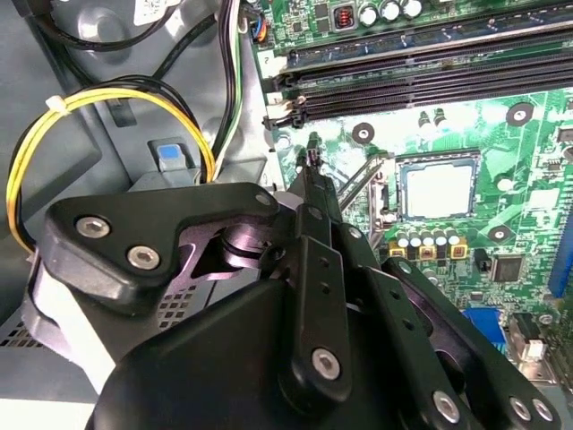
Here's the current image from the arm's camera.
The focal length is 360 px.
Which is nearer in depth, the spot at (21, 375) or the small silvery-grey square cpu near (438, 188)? spot at (21, 375)
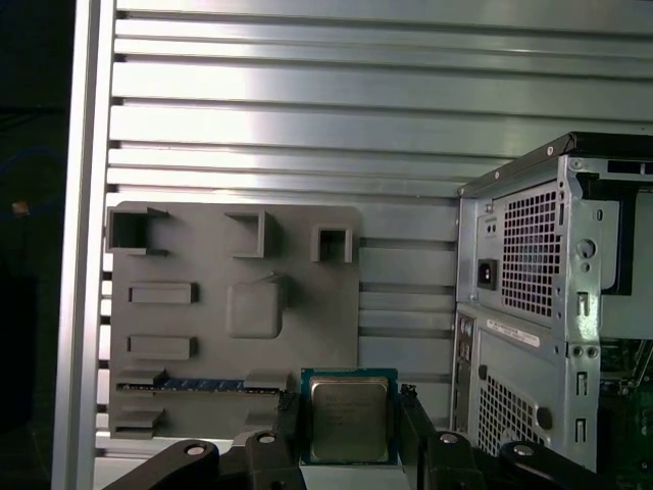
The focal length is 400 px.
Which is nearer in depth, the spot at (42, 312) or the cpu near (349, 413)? cpu near (349, 413)
